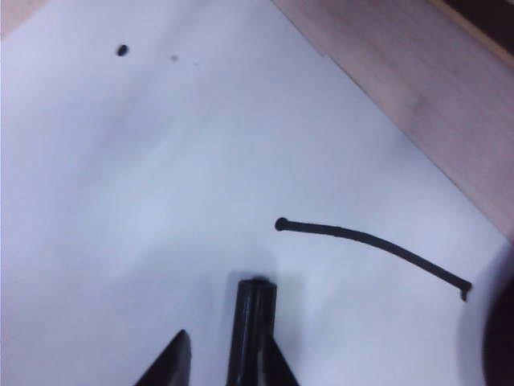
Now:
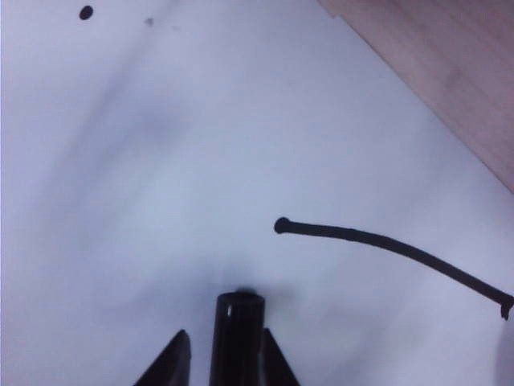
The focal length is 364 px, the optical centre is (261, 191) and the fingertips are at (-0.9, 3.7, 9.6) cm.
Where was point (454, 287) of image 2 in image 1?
[423, 275]
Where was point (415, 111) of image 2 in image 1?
[387, 130]
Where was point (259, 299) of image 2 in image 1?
[271, 285]
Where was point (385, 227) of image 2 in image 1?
[365, 224]
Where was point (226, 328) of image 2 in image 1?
[245, 314]
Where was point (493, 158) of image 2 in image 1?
[452, 169]
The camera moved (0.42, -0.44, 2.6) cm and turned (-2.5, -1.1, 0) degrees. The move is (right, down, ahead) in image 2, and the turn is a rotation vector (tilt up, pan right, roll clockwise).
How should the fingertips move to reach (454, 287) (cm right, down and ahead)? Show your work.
Same point in image 1: (423, 275)
Lens distortion: small
With the camera's turn undone = (423, 275) rotated by (2.5, 1.1, 0) degrees = (430, 259)
Parallax in y = 259 - 287 = -28 px
Pixels from centre = 259 - 191 = 68 px
Depth = (focal length × move down - pixels from centre × move ahead) / parallax = (364 × (-0.44) - 68 × 2.6) / (-28) = (-160.16 - 176.8) / (-28) = -336.96 / (-28) = 12.0 cm
Right of the camera = (x - centre x) × depth / focal length = (454 - 261) × 12.0 / 364 = 6.4 cm
Down from the camera = (y - centre y) × depth / focal length = (287 - 191) × 12.0 / 364 = 3.2 cm
Offset = (right, down, depth) - fingertips = (6.4, 3.2, 12.0) - (-0.9, 3.7, 9.6) = (7.3, -0.5, 2.4) cm
Is that point where the fingertips would close? no
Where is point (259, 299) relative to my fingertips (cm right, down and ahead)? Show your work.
Same point in image 1: (271, 285)
Lens distortion: small
With the camera's turn undone = (271, 285) rotated by (2.5, 1.1, 0) degrees = (278, 268)
Parallax in y = 268 - 299 = -31 px
Pixels from centre = 268 - 191 = 77 px
Depth = (focal length × move down - pixels from centre × move ahead) / parallax = (364 × (-0.44) - 77 × 2.6) / (-31) = (-160.16 - 200.2) / (-31) = -360.36 / (-31) = 11.6 cm
Right of the camera = (x - centre x) × depth / focal length = (259 - 261) × 11.6 / 364 = -0.1 cm
Down from the camera = (y - centre y) × depth / focal length = (299 - 191) × 11.6 / 364 = 3.4 cm
Offset = (right, down, depth) - fingertips = (-0.1, 3.4, 11.6) - (-0.9, 3.7, 9.6) = (0.8, -0.3, 2.0) cm
Is that point where the fingertips would close? no
